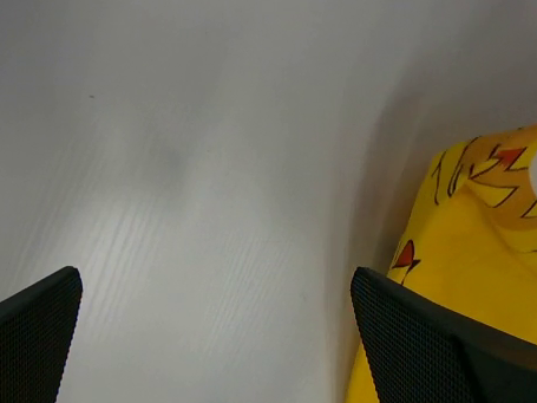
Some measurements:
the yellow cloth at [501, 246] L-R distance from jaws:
0.239m right.
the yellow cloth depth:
0.391m.
